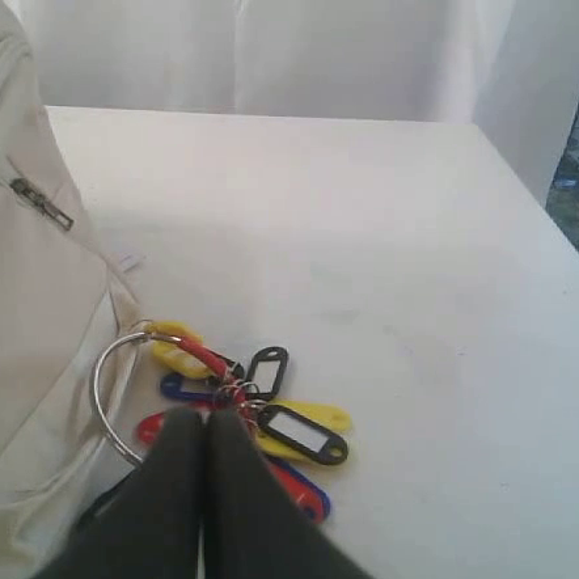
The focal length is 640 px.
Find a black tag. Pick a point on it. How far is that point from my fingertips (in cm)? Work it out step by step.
Where the fingertips would meet: pixel (201, 459), depth ≈ 12.0 cm
Black tag: pixel (324, 446), depth ≈ 32.4 cm
Forward = object depth - fingertip depth = 32.4 - 12.0 = 20.4 cm
Right of the fingertips ≈ 6.1 cm
Down from the fingertips ≈ 4.7 cm
Total distance = √(forward² + right² + down²) = √(20.4² + 6.1² + 4.7²) = 21.8 cm
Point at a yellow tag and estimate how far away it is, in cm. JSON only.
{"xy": [169, 354], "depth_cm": 36.8}
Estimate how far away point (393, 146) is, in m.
0.665
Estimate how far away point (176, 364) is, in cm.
36.5
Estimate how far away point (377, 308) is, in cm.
43.7
